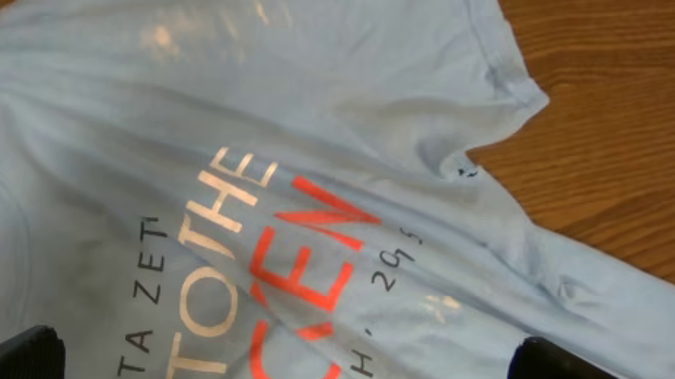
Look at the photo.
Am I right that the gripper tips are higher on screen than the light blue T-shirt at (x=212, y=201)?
No.

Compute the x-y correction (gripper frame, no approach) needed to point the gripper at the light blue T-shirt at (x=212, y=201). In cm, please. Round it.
4 cm left, then 5 cm down.

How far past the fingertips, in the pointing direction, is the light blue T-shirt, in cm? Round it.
16 cm.

